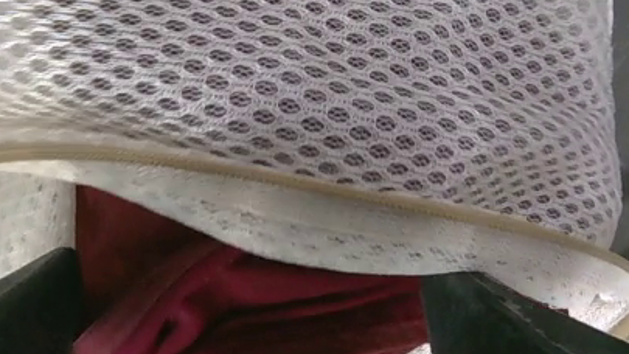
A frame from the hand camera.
Please report the left/right offset of the spot at (x=236, y=353) from the gripper. Give it in m.
Answer: Probably 0.003m left.
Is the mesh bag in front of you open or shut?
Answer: Open
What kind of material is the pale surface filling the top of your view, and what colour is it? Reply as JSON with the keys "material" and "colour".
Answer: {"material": "mesh fabric", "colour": "white"}
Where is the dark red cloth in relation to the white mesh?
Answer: The dark red cloth is inside the white mesh bag, below its beige-trimmed edge.
